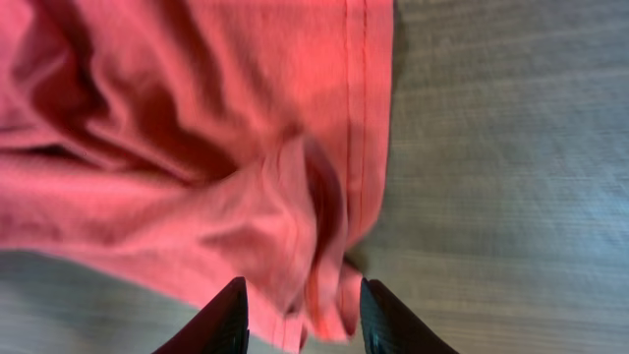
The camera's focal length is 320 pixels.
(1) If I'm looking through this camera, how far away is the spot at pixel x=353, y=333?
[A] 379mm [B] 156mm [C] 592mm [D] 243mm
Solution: B
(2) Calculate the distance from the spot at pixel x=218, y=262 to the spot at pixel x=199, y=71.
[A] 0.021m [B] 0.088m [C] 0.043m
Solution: B
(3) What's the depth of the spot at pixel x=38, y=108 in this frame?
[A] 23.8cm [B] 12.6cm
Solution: B
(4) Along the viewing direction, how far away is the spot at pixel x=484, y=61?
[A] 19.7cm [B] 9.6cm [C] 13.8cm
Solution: B
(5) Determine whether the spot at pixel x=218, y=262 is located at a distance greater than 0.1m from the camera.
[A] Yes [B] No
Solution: A
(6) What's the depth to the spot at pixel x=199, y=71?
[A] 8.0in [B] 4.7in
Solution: B
